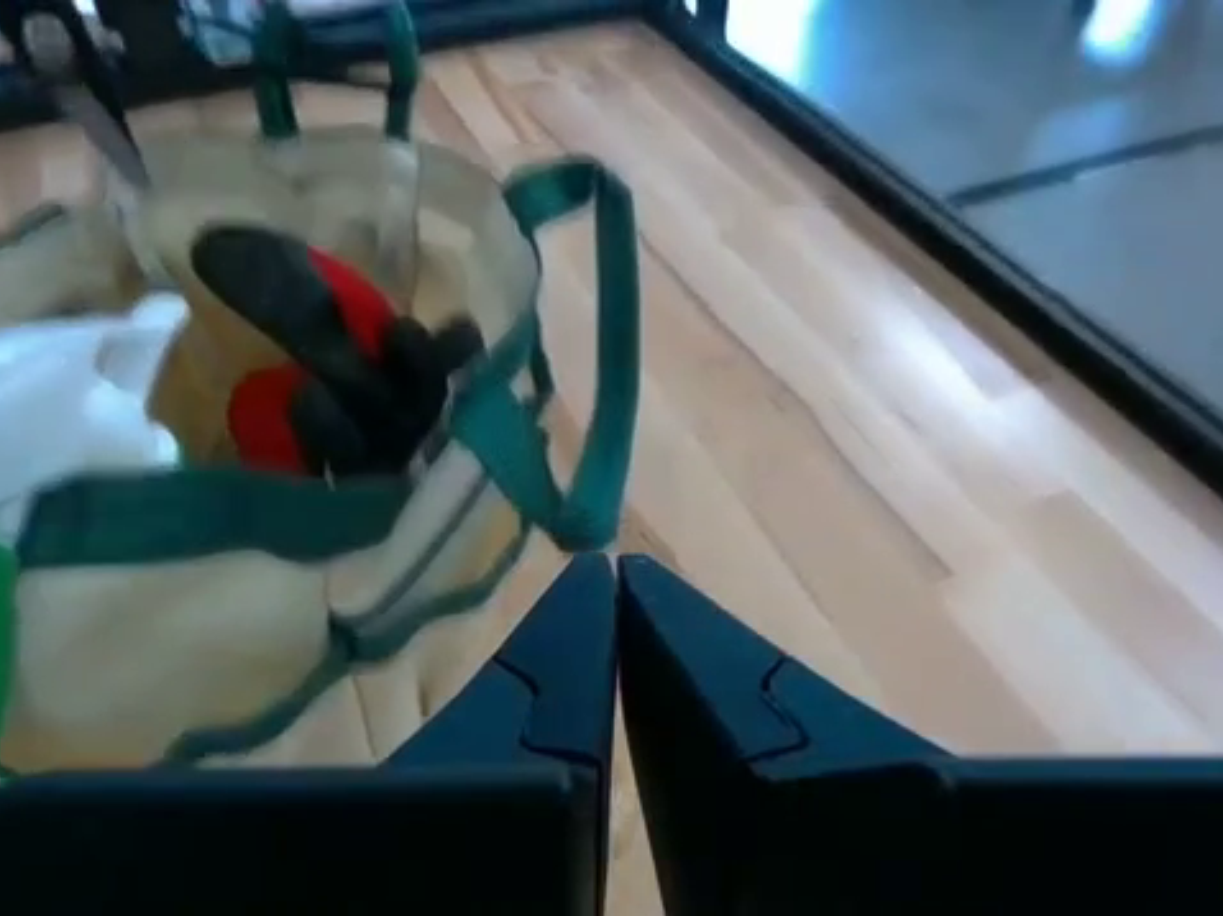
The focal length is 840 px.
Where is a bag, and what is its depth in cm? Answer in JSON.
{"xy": [226, 579], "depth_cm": 16.8}
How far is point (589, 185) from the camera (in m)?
0.240
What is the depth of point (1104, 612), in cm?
30.6
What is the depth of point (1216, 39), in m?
2.520
